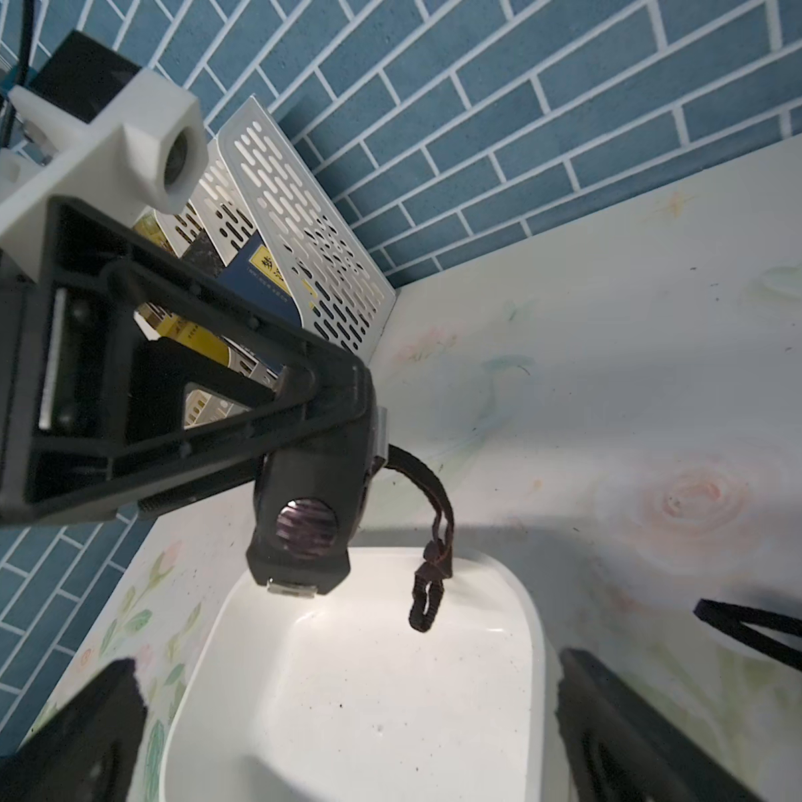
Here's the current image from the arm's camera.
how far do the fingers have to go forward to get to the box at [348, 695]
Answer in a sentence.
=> Depth-wise, along the approach, the box at [348, 695] lies in front of the fingers by 132 mm.
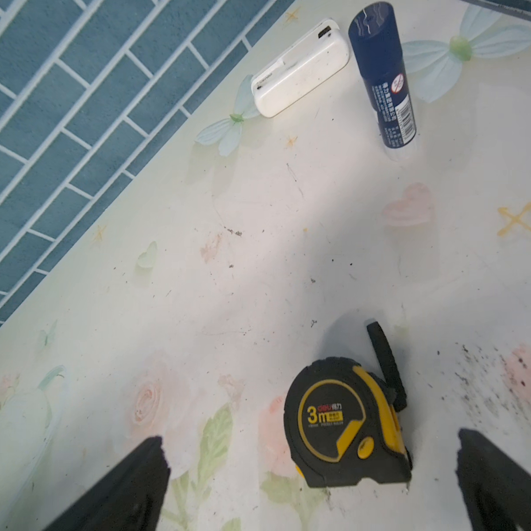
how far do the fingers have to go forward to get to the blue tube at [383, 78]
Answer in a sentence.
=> Depth-wise, along the approach, the blue tube at [383, 78] lies in front of the fingers by 149 mm.
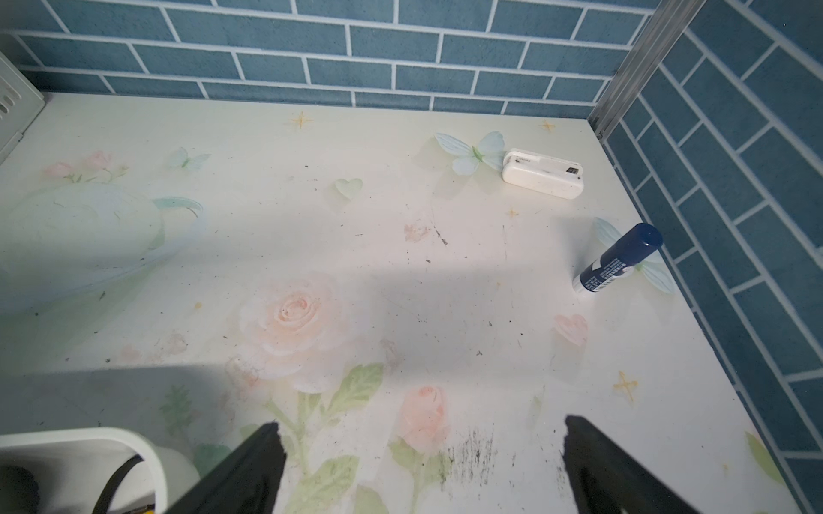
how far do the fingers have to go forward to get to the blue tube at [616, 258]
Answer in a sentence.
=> Depth-wise, along the approach, the blue tube at [616, 258] lies in front of the fingers by 186 mm.
